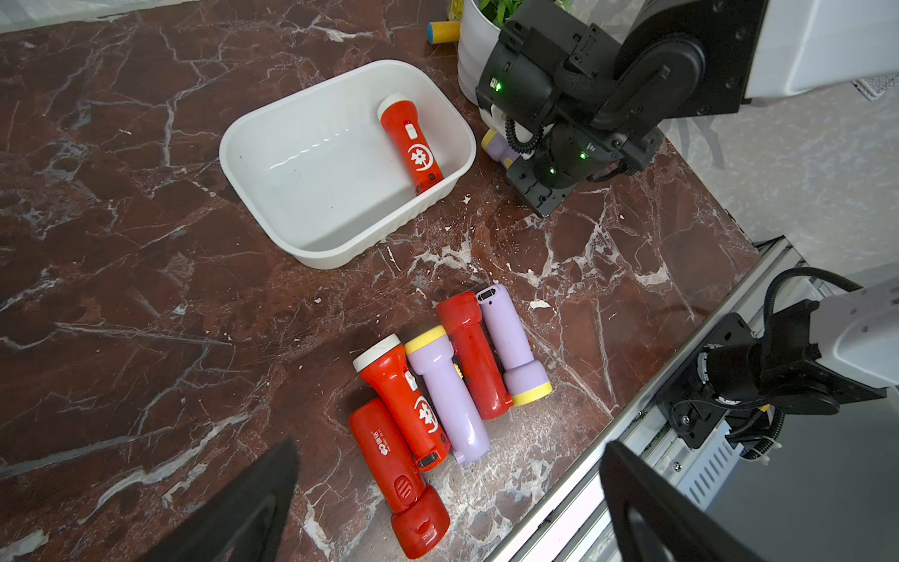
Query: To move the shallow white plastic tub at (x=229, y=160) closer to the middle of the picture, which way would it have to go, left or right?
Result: Right
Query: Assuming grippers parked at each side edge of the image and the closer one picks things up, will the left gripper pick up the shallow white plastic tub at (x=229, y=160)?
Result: Yes
